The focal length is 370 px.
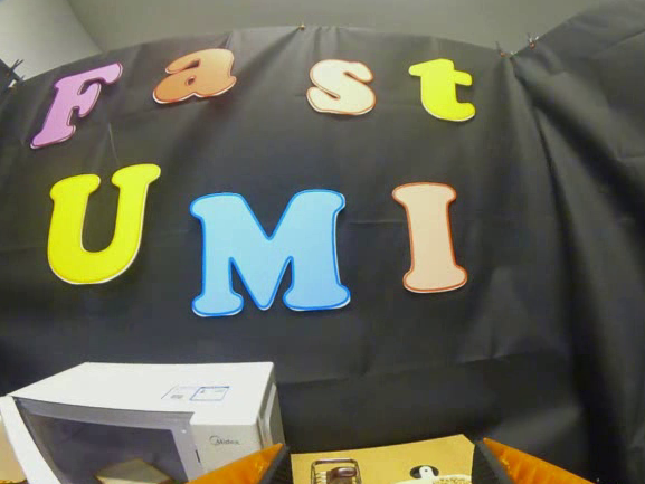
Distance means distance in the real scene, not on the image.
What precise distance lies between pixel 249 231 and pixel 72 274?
470 mm

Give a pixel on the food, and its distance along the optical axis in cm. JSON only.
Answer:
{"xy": [133, 478], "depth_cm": 37.7}

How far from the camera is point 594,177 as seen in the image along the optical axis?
0.683 m

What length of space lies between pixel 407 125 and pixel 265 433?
86.6cm

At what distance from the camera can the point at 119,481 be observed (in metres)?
0.364

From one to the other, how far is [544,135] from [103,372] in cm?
124.0

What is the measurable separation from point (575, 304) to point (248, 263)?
78.7 centimetres

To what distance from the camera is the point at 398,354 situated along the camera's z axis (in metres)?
0.750

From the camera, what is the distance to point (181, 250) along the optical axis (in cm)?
77.1

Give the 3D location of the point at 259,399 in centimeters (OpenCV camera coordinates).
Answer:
(-8.9, 22.8, 42.2)

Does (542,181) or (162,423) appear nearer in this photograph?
(162,423)

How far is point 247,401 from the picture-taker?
1.354 feet

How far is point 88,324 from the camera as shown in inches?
27.87

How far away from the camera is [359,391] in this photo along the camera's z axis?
72.2cm

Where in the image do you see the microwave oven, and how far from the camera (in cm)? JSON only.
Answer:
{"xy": [153, 427], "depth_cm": 36.5}

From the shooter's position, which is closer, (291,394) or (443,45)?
(291,394)

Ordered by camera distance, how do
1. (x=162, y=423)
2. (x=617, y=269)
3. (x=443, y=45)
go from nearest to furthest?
(x=162, y=423) → (x=617, y=269) → (x=443, y=45)

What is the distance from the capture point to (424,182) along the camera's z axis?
86.5cm

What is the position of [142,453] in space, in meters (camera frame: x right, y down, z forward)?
(-0.296, 0.341, 0.408)
